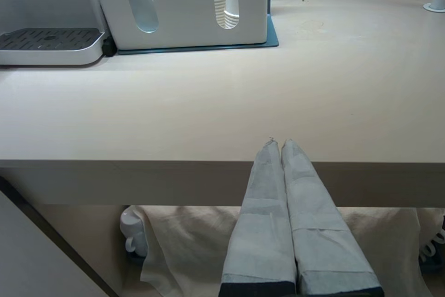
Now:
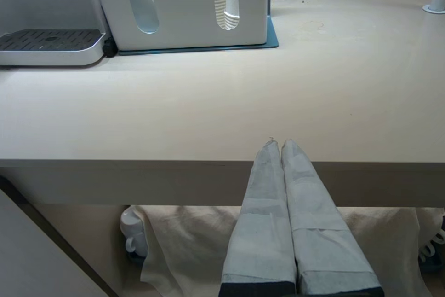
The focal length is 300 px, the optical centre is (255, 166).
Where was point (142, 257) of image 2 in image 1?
[142, 257]
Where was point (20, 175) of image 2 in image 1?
[19, 176]
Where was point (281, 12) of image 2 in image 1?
[281, 11]
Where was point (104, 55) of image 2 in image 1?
[103, 54]
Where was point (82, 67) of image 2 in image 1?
[81, 67]
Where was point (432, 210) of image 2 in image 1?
[433, 210]
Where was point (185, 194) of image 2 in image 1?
[185, 194]
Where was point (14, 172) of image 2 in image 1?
[13, 173]
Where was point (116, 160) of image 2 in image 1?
[116, 161]
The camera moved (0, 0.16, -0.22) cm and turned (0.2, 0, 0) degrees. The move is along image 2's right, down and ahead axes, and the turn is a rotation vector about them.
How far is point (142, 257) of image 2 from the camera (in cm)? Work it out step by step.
Match in image 1: (142, 257)
Lens distortion: small
Corrected for the turn = (142, 257) rotated by (-0.2, 0, 0) degrees = (142, 258)
Disparity in y = 258 − 257 = 1 px, too small to triangulate
Estimated depth ≈ 74.1 cm
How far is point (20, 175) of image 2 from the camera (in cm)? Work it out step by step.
Match in image 1: (19, 176)
Lens distortion: small
Corrected for the turn = (19, 176) rotated by (-0.2, 0, 0) degrees = (19, 177)
Disparity in y = 177 − 175 = 2 px, too small to triangulate
Estimated depth ≈ 38.6 cm
